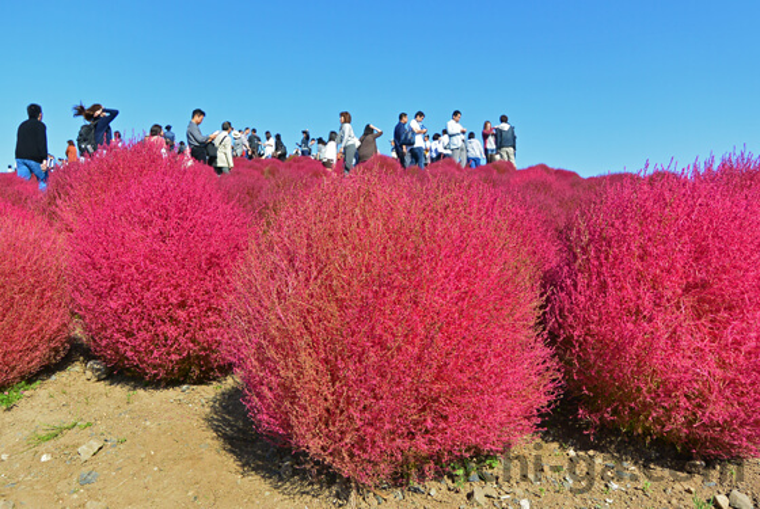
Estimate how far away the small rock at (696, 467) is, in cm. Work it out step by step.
Edges: (684, 466), (705, 467)
Real span ≈ 13.0 cm
Apparent span = √((705 − 684)² + (467 − 466)²) = 21 px
Focal length ≈ 500 px
Depth = focal length × real span ÷ apparent span = 500 × 13.0 ÷ 21 = 309.5 cm
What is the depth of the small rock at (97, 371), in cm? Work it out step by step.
Edges: (85, 371), (109, 370)
Real span ≈ 21.5 cm
Apparent span = √((109 − 85)² + (371 − 370)²) = 24 px
Depth = focal length × real span ÷ apparent span = 500 × 21.5 ÷ 24 = 447.9 cm
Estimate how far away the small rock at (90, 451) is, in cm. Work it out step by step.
Edges: (80, 458), (103, 442)
Real span ≈ 18.4 cm
Apparent span = √((103 − 80)² + (458 − 442)²) = 28 px
Depth = focal length × real span ÷ apparent span = 500 × 18.4 ÷ 28 = 328.6 cm
